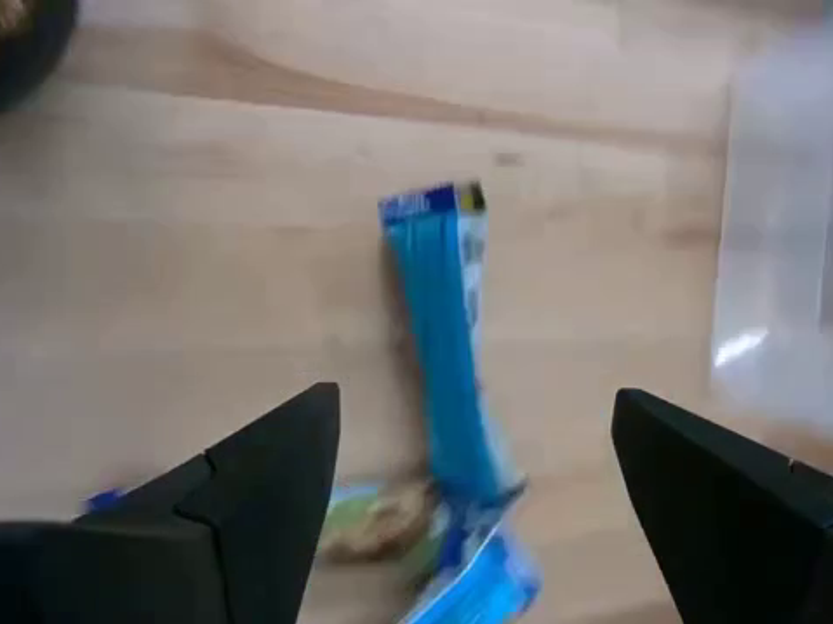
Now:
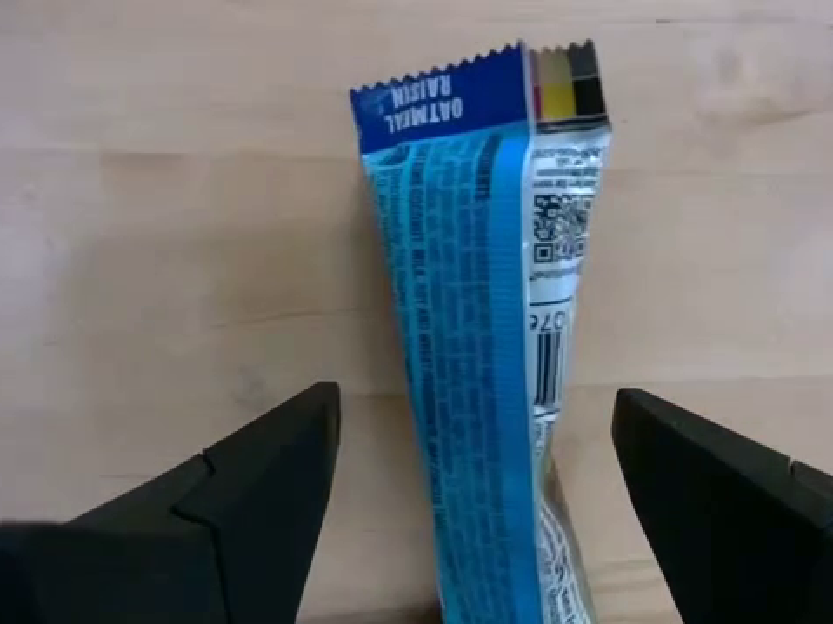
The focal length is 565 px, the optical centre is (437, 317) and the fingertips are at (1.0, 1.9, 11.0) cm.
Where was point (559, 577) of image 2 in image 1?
[491, 440]
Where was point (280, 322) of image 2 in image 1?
[348, 302]
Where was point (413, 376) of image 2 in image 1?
[415, 331]
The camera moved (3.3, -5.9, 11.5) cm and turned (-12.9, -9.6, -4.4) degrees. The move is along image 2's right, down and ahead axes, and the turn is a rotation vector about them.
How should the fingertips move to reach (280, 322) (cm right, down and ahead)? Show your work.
Match in image 1: (348, 302)
Lens distortion: small
Without the rotation = (348, 302) rotated by (12.9, 9.6, 4.4) degrees = (449, 169)
Disparity in x = 449 - 280 = 169 px
Pixels from centre = 449 - 437 = 12 px
Depth = (focal length * move right - pixels from centre * move ahead) / disparity = (565 * 3.3 - 12 * 11.5) / 169 = (1864.5 - 138) / 169 = 1726.5 / 169 = 10.2 cm
Right of the camera = (x - centre x) * depth / focal length = (280 - 437) * 10.2 / 565 = -2.8 cm
Down from the camera = (y - centre y) * depth / focal length = (322 - 317) * 10.2 / 565 = 0.1 cm
From the fingertips = (right, down, depth) - fingertips = (-2.8, 0.1, 10.2) - (1.0, 1.9, 11.0) = (-3.8, -1.8, -0.8) cm
Is that point where the fingertips would close? no
